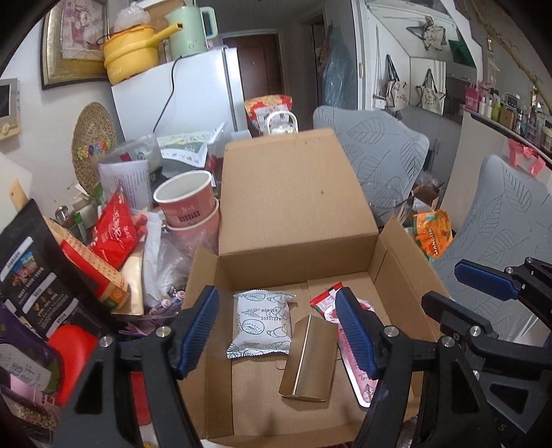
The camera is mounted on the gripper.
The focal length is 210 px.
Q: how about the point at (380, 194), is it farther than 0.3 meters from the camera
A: Yep
